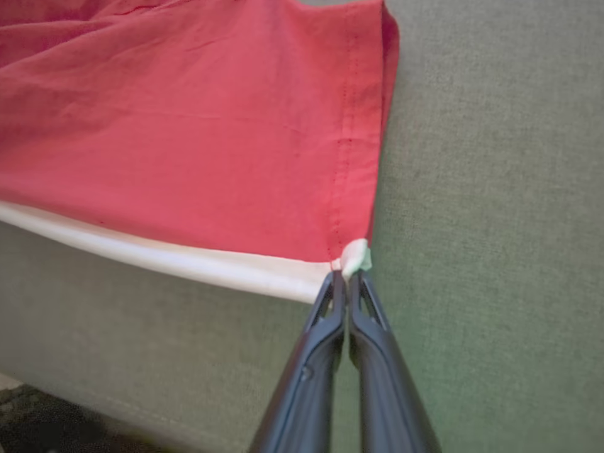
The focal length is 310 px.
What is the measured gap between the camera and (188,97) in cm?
18.6

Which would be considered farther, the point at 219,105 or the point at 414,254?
the point at 219,105

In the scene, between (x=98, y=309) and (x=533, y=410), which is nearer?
(x=533, y=410)

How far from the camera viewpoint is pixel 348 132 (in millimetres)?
154

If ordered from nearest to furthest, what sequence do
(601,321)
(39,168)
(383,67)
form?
(601,321) → (383,67) → (39,168)

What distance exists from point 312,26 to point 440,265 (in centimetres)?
14.1

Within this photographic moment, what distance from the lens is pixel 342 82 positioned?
16.1cm

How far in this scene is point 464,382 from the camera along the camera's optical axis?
130 millimetres

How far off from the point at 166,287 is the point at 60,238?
6.5 centimetres

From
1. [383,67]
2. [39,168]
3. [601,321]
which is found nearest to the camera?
[601,321]

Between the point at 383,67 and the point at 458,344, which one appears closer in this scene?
the point at 458,344

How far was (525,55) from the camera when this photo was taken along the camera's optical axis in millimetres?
159

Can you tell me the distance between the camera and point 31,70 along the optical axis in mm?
207

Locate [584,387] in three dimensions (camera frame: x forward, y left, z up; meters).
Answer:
(0.116, -0.120, -0.069)

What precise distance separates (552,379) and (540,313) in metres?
0.028

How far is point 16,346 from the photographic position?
20.0cm

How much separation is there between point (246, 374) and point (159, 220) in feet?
0.295

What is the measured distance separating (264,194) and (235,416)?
0.365 ft

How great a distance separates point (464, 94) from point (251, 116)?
11.6cm

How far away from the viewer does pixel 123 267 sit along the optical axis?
0.184m

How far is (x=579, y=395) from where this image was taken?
4.57 inches

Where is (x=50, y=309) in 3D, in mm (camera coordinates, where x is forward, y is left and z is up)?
(195, 145, -48)

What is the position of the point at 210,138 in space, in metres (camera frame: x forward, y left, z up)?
(0.177, 0.049, 0.048)
